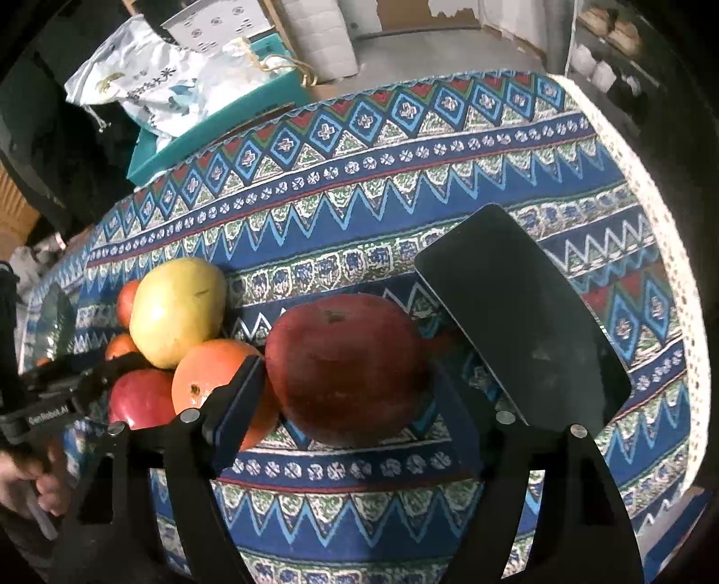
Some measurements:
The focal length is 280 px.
1. Is the dark red apple at [348, 368]'s width under 3 inches? Format: JSON
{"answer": true}
2. Please report the distance between the lens and the dark red apple at [348, 368]. In inches, please. Format: JSON
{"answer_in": 3.4}
3. So how far away from us is the red fruit at [126, 298] in this picture? In inches, please. Format: JSON
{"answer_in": 6.7}
4. please estimate depth for the orange at [210, 364]
In inches, please. Format: JSON
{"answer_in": 4.9}
5. I want to know how far the orange at [210, 364] is from the dark red apple at [348, 368]. In inches, please. Format: JSON
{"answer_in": 3.1}
